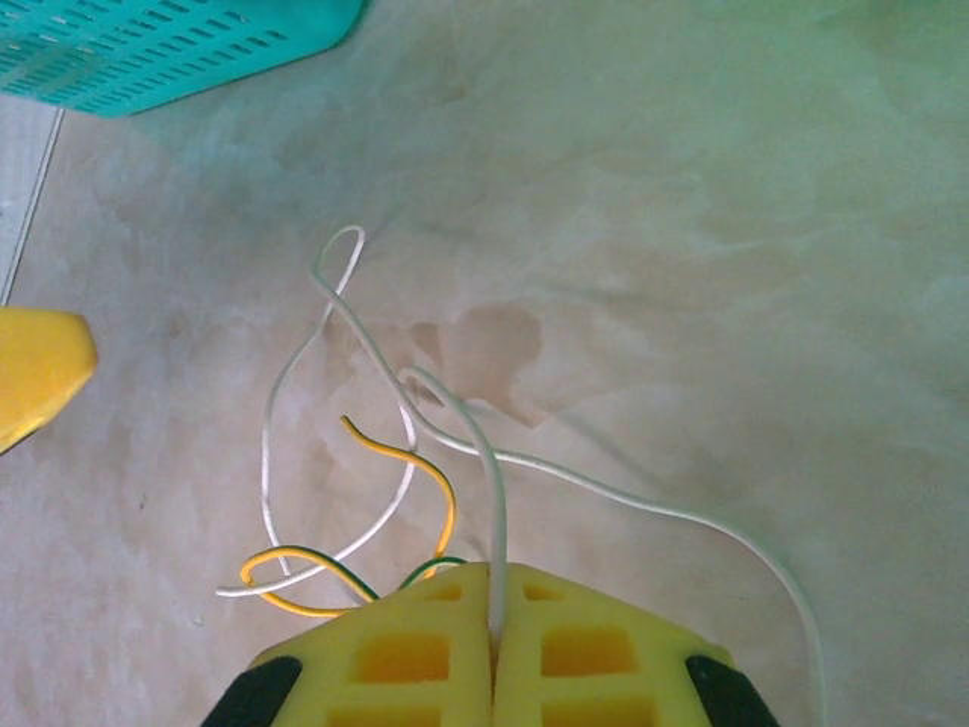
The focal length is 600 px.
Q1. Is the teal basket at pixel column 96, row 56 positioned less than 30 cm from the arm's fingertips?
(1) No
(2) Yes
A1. (2) Yes

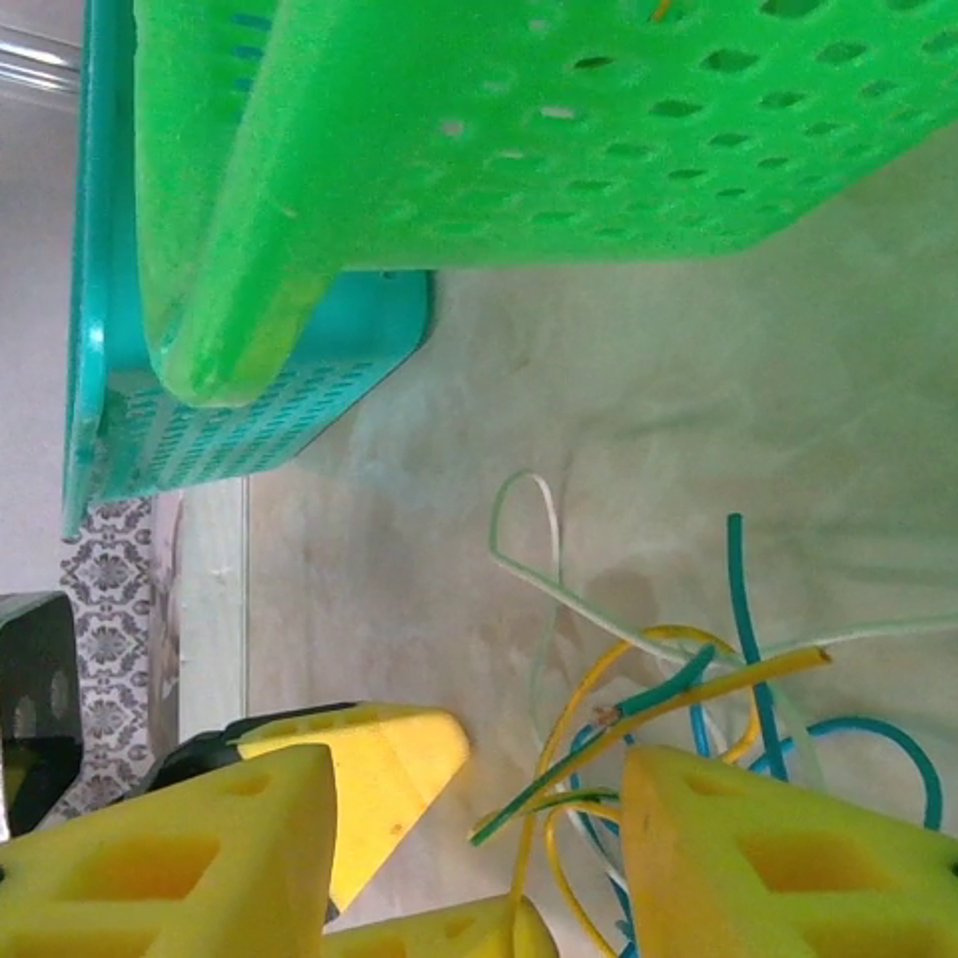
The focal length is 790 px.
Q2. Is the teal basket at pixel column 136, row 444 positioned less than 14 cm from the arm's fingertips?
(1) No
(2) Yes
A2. (1) No

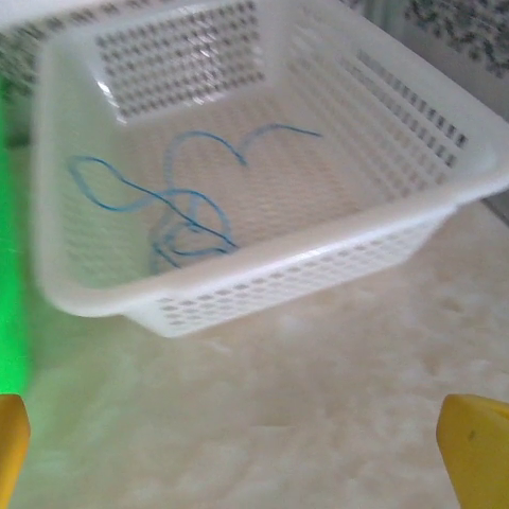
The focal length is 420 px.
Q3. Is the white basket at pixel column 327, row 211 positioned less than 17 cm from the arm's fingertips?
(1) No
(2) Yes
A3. (1) No

